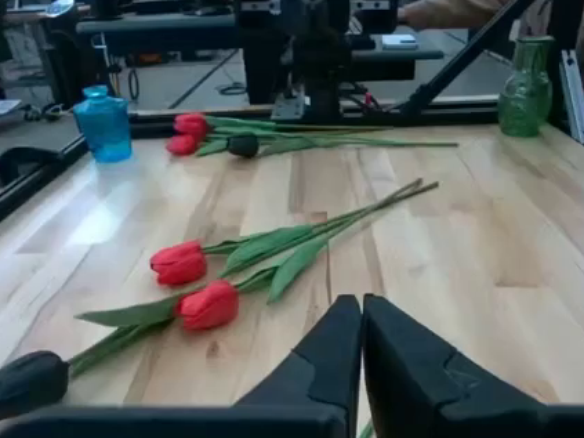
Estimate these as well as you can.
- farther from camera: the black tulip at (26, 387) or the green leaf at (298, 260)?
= green leaf
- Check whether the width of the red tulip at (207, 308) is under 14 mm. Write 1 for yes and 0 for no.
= 0
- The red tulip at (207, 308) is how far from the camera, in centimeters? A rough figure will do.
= 32
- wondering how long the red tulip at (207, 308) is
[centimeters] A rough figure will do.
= 4
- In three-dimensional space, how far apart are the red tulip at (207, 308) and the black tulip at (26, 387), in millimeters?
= 115
